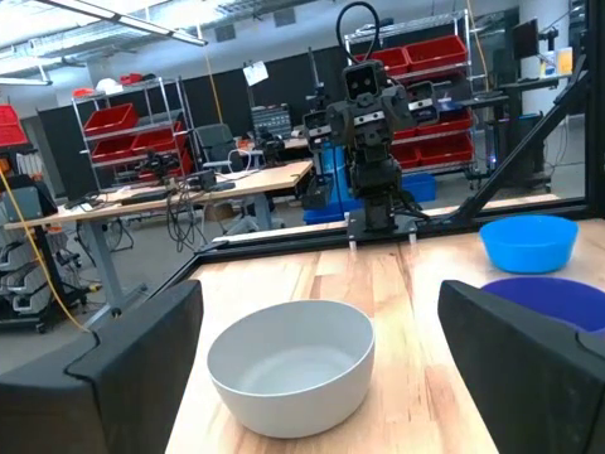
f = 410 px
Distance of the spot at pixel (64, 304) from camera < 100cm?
no
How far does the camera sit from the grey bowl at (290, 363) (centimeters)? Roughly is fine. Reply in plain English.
The grey bowl at (290, 363) lies at roughly 45cm from the camera.
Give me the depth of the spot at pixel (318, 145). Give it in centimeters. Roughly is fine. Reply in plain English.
The spot at pixel (318, 145) sits 61cm from the camera.
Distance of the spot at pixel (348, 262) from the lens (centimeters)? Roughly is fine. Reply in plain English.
The camera sees the spot at pixel (348, 262) at a depth of 70cm.
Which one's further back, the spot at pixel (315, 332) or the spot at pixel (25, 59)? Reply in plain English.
Of the spot at pixel (315, 332) and the spot at pixel (25, 59), the one with the larger depth is the spot at pixel (25, 59).
